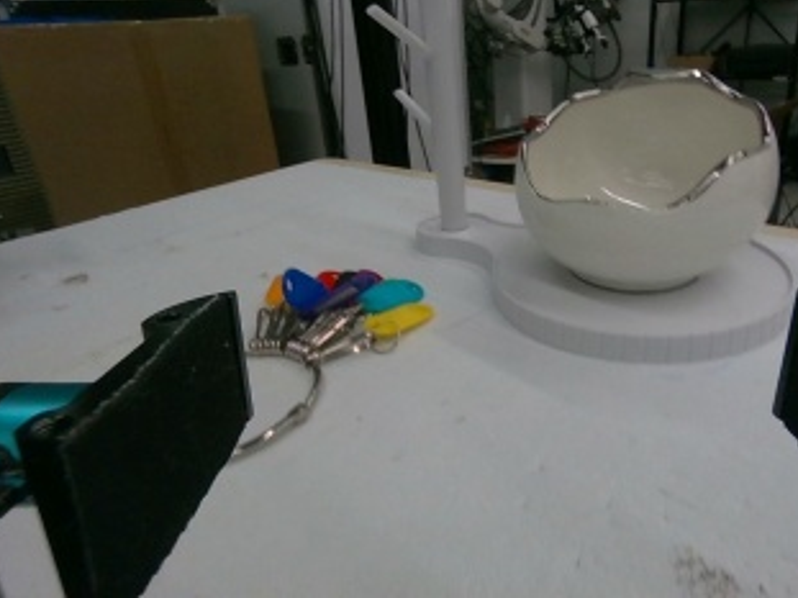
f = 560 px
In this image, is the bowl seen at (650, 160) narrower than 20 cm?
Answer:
yes
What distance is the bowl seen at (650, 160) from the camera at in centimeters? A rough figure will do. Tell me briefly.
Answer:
About 34 cm from the camera.
